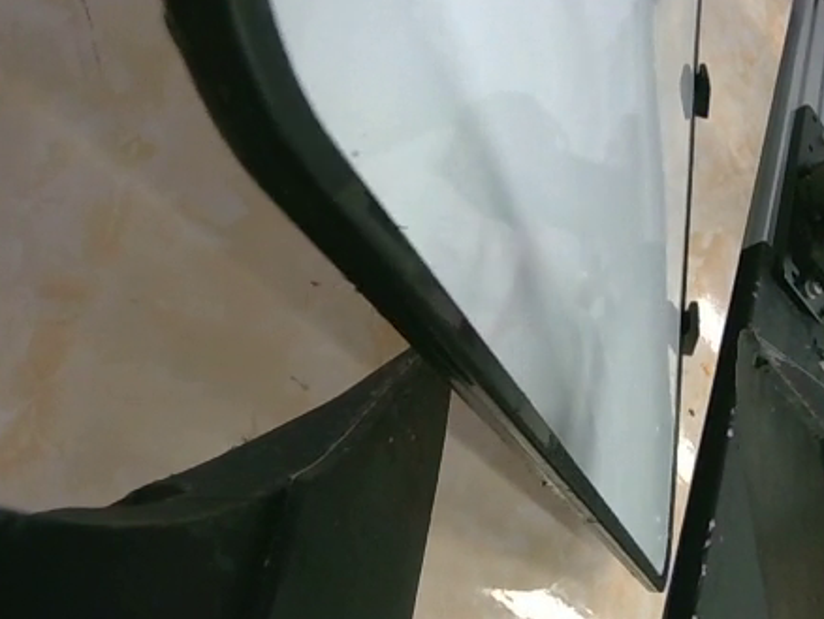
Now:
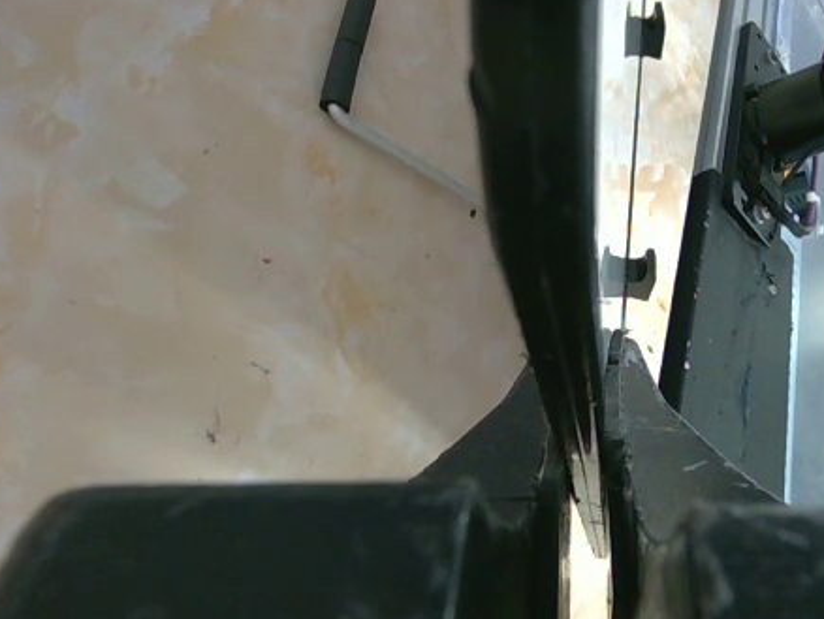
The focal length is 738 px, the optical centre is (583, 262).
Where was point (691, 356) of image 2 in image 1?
[735, 423]
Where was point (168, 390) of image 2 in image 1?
[210, 390]
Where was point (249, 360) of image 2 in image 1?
[289, 372]
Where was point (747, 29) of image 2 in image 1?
[802, 111]
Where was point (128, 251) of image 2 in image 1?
[189, 259]
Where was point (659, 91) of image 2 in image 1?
[710, 162]
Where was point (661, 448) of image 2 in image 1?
on the gripper
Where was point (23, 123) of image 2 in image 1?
[112, 138]
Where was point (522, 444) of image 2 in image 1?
on the gripper
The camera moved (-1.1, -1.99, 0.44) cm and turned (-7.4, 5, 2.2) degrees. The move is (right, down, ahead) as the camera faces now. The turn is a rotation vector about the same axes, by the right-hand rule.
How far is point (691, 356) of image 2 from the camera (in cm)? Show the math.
Same point in image 1: (735, 423)
Lens distortion: small
With the camera's turn undone = (735, 423) rotated by (7.4, -5, -2.2) degrees = (671, 319)
Disparity in y = 319 - 356 = -37 px
Pixels from centre = 319 - 262 = 57 px
Depth = (focal length × move down - pixels from centre × move ahead) / disparity = (738 × (-1.99) - 57 × 0.44) / (-37) = (-1468.62 - 25.08) / (-37) = -1493.7 / (-37) = 40.4 cm
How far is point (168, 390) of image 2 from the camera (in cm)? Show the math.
Same point in image 1: (210, 390)
Lens distortion: small
With the camera's turn undone = (210, 390) rotated by (7.4, -5, -2.2) degrees = (136, 313)
Disparity in y = 313 - 390 = -77 px
Pixels from centre = 313 - 262 = 51 px
Depth = (focal length × move down - pixels from centre × move ahead) / disparity = (738 × (-1.99) - 51 × 0.44) / (-77) = (-1468.62 - 22.44) / (-77) = -1491.06 / (-77) = 19.4 cm
